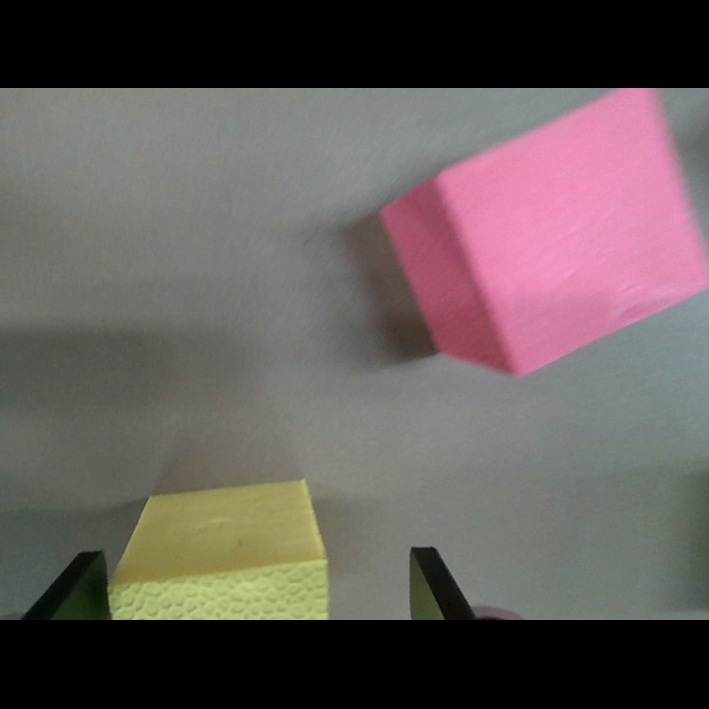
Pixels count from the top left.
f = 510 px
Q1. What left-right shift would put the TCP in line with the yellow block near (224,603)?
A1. 0.7 centimetres to the left

